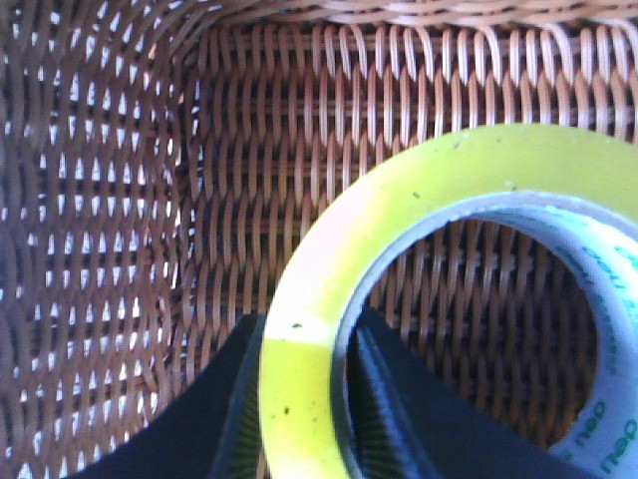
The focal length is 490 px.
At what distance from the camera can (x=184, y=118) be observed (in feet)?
0.562

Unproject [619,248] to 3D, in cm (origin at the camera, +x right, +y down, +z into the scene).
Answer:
(6.3, 0.7, 10.4)

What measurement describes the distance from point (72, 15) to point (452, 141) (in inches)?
4.46

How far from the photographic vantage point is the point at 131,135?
0.514 feet

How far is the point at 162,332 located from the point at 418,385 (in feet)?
0.380

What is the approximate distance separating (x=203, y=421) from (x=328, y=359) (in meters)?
0.031

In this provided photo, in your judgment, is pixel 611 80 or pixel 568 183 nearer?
pixel 568 183

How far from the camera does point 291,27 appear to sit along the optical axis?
6.55 inches

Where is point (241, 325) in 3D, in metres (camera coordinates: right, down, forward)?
(-0.016, 0.022, 0.101)

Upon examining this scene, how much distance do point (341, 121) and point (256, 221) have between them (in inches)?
1.74

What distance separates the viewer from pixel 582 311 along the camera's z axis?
0.494 ft

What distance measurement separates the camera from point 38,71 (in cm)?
13.0

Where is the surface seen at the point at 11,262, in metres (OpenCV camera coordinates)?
(-0.078, 0.012, 0.125)

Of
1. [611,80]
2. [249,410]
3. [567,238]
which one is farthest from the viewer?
[611,80]

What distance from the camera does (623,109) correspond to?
148 mm

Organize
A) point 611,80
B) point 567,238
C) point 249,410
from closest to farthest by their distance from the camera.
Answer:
point 249,410
point 567,238
point 611,80

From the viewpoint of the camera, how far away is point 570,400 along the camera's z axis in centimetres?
15.0

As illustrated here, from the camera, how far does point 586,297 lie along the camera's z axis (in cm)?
14.7

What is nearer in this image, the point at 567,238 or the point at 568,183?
the point at 568,183

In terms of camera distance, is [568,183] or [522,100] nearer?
[568,183]

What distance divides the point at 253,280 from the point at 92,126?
0.070 metres

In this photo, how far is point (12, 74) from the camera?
12.5 cm
